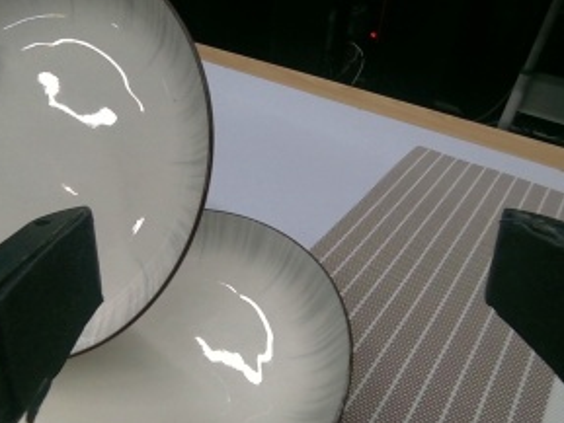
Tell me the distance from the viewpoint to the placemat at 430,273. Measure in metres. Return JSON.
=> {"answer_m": 0.278}
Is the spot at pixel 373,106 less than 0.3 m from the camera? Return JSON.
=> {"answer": false}
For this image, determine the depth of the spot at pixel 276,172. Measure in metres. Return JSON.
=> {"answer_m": 0.365}
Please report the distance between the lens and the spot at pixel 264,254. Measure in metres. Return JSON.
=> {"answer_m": 0.242}
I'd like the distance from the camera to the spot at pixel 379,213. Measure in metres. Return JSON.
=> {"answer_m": 0.326}
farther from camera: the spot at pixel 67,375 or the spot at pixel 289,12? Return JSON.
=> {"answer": "spot at pixel 289,12"}
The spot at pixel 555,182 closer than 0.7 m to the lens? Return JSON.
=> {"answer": true}
